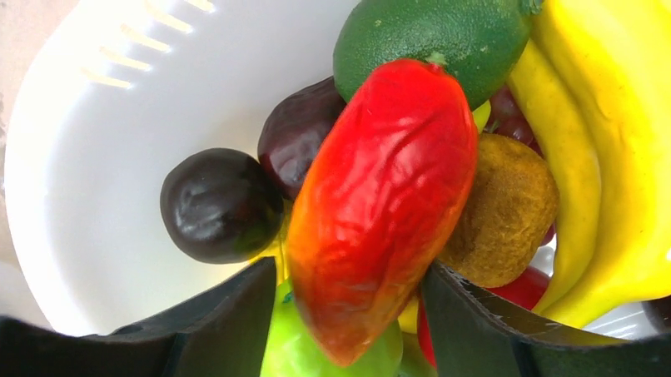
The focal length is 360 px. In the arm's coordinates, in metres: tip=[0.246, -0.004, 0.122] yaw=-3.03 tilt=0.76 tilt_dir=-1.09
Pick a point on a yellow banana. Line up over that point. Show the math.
Yellow banana: at (627, 166)
Spot straight below the gripper: (349, 268)
Gap right in the picture: about 0.098 m
Gap up in the picture: about 0.042 m
Picture right, in the arm's axes = (cos(yaw), sin(yaw)) = (cos(-3.03), sin(-3.03)) = (-0.994, -0.111)
Picture up, in the arm's axes = (-sin(yaw), cos(yaw)) = (0.111, -0.994)
Move = gap right * picture right + gap up * picture up = 0.098 * (-0.994, -0.111) + 0.042 * (0.111, -0.994) = (-0.093, -0.053) m
Target = tip + move = (0.246, -0.004) + (-0.093, -0.053) = (0.153, -0.057) m
Length of the move = sqrt((-0.093)^2 + (-0.053)^2) = 0.107 m
Lined up to begin with (within 0.02 m)? 0.107 >= 0.02, so no
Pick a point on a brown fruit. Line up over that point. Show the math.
Brown fruit: at (506, 212)
Spot straight below the gripper: (349, 268)
Gap right in the picture: about 0.060 m
Gap up in the picture: about 0.023 m
Picture right, in the arm's axes = (cos(yaw), sin(yaw)) = (cos(-3.03), sin(-3.03)) = (-0.994, -0.111)
Picture up, in the arm's axes = (-sin(yaw), cos(yaw)) = (0.111, -0.994)
Move = gap right * picture right + gap up * picture up = 0.060 * (-0.994, -0.111) + 0.023 * (0.111, -0.994) = (-0.057, -0.030) m
Target = tip + move = (0.246, -0.004) + (-0.057, -0.030) = (0.189, -0.034) m
Length of the move = sqrt((-0.057)^2 + (-0.030)^2) = 0.064 m
Lined up to begin with (within 0.02 m)? 0.064 >= 0.02, so no
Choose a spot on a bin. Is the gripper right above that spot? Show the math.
Bin: at (86, 175)
Spot straight below the gripper: (349, 268)
Gap right in the picture: about -0.110 m
Gap up in the picture: about 0.039 m
Picture right, in the arm's axes = (cos(yaw), sin(yaw)) = (cos(-3.03), sin(-3.03)) = (-0.994, -0.111)
Picture up, in the arm's axes = (-sin(yaw), cos(yaw)) = (0.111, -0.994)
Move = gap right * picture right + gap up * picture up = -0.110 * (-0.994, -0.111) + 0.039 * (0.111, -0.994) = (0.114, -0.027) m
Target = tip + move = (0.246, -0.004) + (0.114, -0.027) = (0.360, -0.031) m
Length of the move = sqrt(0.114^2 + (-0.027)^2) = 0.117 m
Lined up (within 0.02 m)? 0.117 >= 0.02, so no
